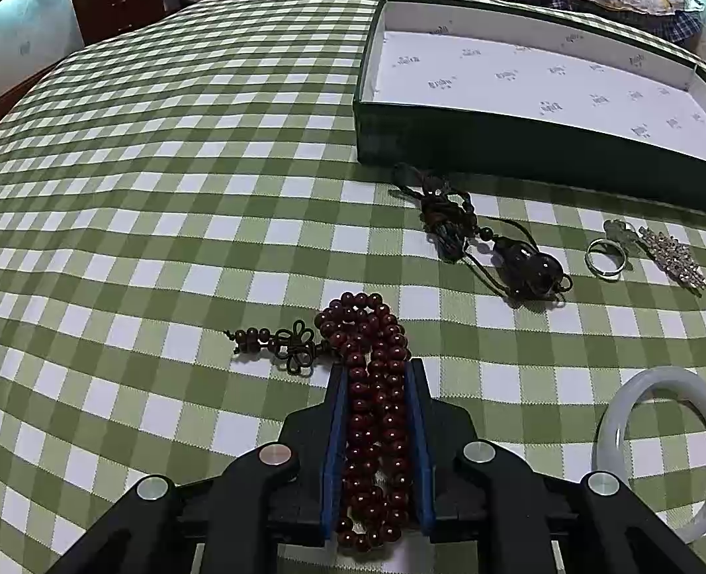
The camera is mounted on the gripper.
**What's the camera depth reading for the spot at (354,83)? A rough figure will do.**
249 mm

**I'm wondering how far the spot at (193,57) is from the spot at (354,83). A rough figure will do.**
166 mm

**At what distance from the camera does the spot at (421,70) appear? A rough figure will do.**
257 mm

